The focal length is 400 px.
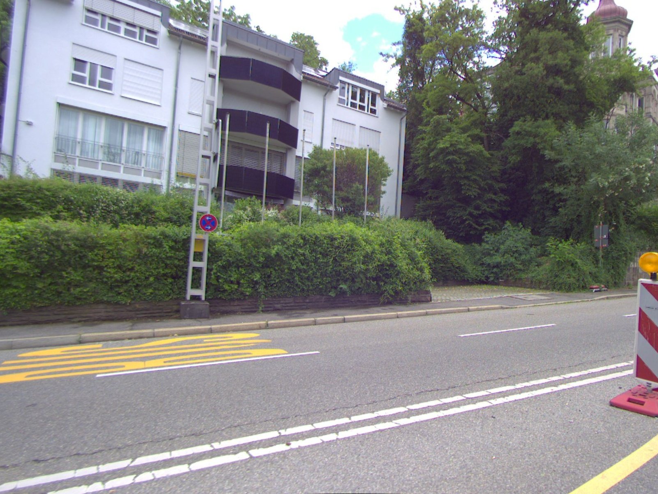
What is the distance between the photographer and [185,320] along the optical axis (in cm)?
912

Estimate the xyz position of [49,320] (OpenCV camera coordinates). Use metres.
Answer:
(-5.92, 1.51, 9.04)

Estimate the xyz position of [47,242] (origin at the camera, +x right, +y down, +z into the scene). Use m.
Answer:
(-6.03, -0.08, 9.18)

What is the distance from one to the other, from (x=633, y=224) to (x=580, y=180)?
5.26m

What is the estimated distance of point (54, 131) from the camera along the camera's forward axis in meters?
19.5

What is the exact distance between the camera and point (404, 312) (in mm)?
11026

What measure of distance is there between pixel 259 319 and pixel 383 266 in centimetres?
488

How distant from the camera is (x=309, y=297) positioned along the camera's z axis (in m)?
11.6

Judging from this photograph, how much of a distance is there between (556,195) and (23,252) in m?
24.3

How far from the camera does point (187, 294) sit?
10.1 meters

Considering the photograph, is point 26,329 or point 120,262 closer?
point 26,329

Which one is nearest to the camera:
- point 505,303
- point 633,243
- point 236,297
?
point 236,297

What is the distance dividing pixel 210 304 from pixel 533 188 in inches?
800

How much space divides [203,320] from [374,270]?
5368mm

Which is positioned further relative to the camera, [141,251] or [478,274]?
[478,274]

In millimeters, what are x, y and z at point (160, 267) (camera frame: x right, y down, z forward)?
(-4000, 477, 9959)

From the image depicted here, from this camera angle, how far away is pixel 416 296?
1320 centimetres

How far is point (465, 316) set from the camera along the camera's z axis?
10.3 metres

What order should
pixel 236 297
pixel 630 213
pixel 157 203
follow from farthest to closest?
pixel 630 213 > pixel 157 203 > pixel 236 297

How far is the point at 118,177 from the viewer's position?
813 inches

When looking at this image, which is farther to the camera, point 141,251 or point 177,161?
point 177,161

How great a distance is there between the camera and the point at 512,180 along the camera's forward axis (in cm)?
2541

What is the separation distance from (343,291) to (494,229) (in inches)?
600
